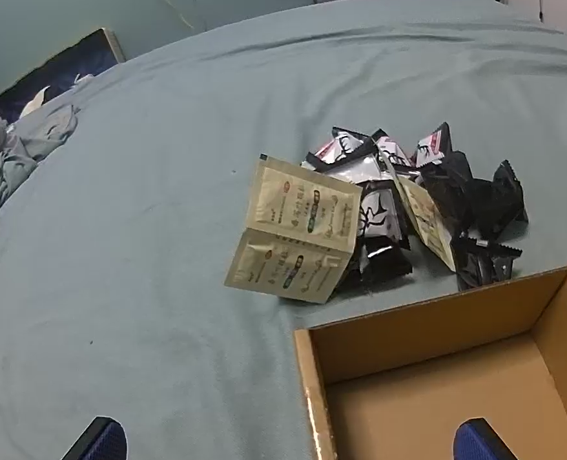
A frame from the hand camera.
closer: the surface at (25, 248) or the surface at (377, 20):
surface at (25, 248)
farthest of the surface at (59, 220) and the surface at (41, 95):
surface at (41, 95)
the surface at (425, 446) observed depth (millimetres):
197
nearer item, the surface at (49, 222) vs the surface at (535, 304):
surface at (535, 304)
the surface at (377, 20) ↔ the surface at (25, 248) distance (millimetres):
726
